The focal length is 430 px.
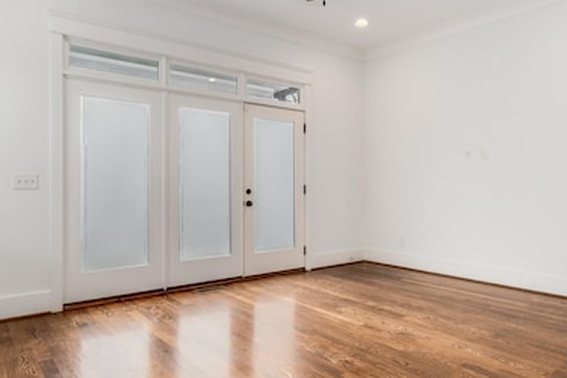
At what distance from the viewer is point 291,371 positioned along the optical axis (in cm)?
265

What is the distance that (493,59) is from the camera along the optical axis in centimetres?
478

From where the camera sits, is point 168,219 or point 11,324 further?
point 168,219

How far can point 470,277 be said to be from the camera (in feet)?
16.4

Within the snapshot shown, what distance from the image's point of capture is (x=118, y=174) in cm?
431

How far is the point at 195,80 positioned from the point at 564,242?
166 inches

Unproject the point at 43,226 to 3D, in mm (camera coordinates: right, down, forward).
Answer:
(-2101, 318, 3874)

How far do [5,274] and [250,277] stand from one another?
248cm

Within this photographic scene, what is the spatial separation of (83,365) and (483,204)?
13.9 ft

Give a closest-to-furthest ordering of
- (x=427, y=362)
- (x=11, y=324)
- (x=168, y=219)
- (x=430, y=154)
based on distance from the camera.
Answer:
1. (x=427, y=362)
2. (x=11, y=324)
3. (x=168, y=219)
4. (x=430, y=154)

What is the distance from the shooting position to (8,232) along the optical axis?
3.71 meters

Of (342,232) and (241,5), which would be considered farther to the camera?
(342,232)

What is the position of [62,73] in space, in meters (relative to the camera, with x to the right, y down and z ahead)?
(-1.99, -1.06, 3.95)

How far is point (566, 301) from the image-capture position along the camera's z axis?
4.08 metres

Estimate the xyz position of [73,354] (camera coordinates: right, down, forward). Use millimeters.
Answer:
(-1400, 1103, 2975)

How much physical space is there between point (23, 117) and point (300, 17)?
3.15m

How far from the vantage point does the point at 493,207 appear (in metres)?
4.80

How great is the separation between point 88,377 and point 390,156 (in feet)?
14.9

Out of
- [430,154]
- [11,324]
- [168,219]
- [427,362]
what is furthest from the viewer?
[430,154]

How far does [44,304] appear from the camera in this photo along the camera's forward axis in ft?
12.7

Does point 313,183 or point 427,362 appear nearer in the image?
point 427,362

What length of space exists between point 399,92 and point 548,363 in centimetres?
396

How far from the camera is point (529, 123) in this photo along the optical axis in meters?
4.48
